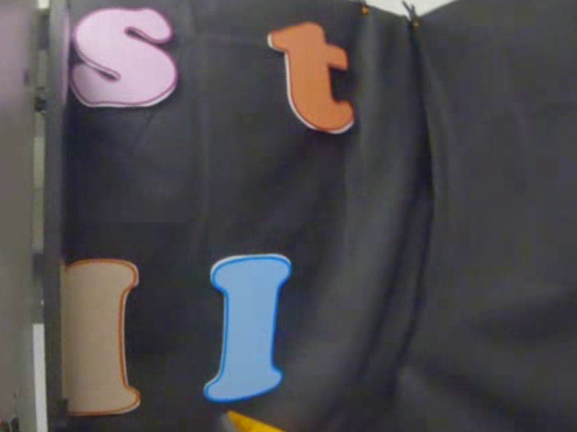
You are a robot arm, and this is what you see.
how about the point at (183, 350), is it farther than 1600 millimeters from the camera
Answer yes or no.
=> no
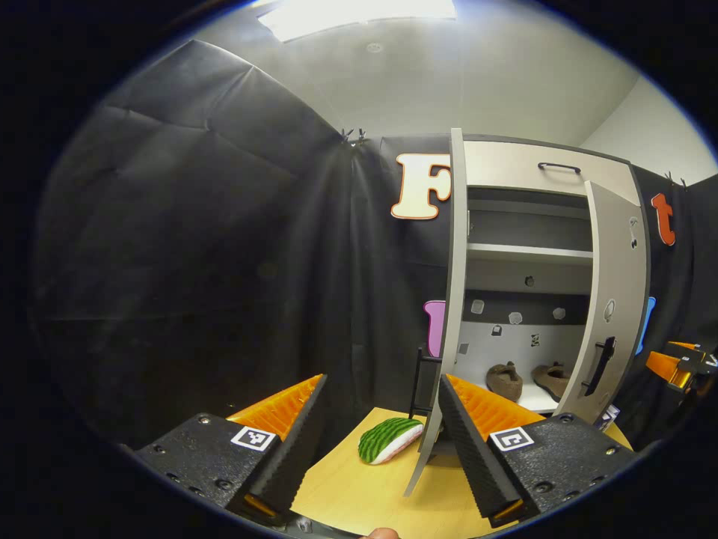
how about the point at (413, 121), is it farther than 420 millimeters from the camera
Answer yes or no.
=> yes
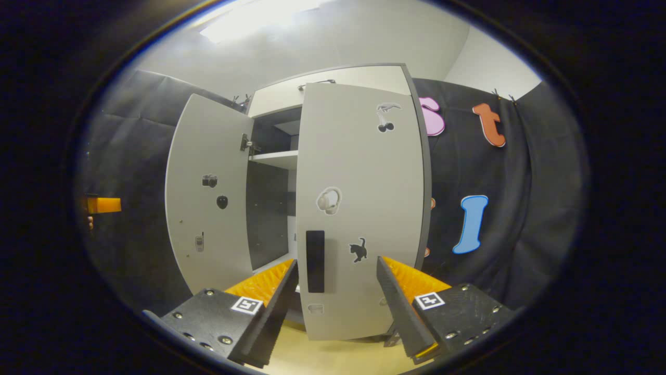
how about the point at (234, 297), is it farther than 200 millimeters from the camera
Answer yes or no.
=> no
